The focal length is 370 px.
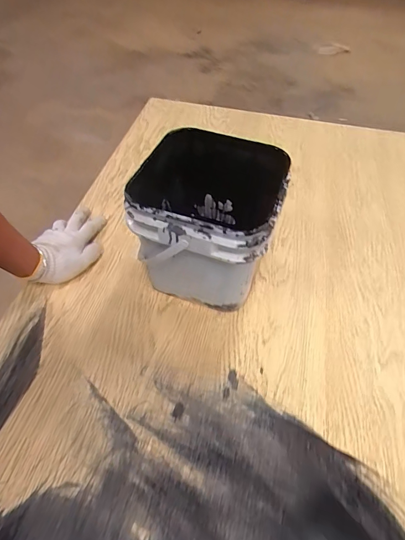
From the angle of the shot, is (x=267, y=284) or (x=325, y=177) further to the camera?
(x=325, y=177)

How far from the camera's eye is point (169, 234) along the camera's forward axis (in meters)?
0.48

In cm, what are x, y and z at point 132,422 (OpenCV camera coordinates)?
(-9.4, 20.4, 50.6)

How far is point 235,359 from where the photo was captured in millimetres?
566

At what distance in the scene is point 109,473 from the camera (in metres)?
0.47

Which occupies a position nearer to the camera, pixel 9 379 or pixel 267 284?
pixel 9 379

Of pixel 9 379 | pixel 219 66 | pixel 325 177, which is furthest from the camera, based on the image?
pixel 219 66

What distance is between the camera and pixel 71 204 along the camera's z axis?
1.70 m

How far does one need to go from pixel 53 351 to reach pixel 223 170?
389 mm

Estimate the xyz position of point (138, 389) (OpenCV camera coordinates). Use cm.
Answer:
(-9.1, 16.9, 53.2)

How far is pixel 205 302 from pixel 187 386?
137 mm

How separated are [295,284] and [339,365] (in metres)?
0.16

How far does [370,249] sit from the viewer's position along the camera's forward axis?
0.70 metres

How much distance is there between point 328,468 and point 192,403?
0.19 metres

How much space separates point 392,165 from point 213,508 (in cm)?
78.6

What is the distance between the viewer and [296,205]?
752 mm

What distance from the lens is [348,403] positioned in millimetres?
524

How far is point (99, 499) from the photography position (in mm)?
453

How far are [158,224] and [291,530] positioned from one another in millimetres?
393

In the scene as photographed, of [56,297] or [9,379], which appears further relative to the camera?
[56,297]

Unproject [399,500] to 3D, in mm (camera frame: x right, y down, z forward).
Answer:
(238, 278, 451)

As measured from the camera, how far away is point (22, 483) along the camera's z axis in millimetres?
460

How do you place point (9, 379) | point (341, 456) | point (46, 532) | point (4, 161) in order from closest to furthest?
1. point (46, 532)
2. point (341, 456)
3. point (9, 379)
4. point (4, 161)
